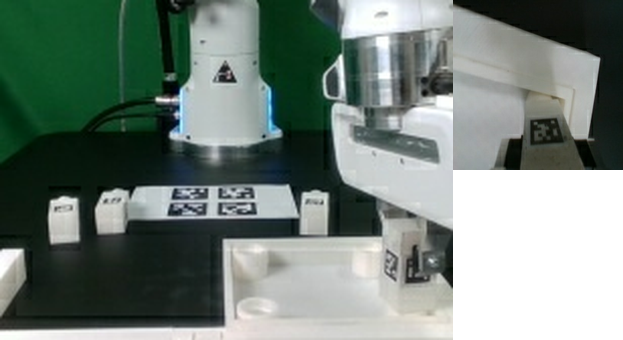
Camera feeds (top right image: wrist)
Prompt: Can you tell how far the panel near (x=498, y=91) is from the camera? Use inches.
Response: 5.3 in

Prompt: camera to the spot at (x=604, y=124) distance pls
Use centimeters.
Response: 15.7 cm

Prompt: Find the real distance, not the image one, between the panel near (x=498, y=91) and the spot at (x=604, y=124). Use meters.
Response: 0.134 m

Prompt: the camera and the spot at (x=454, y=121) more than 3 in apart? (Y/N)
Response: Y

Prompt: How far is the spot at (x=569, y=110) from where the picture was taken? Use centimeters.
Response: 11.8 cm

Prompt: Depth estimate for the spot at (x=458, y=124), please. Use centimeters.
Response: 13.7 cm

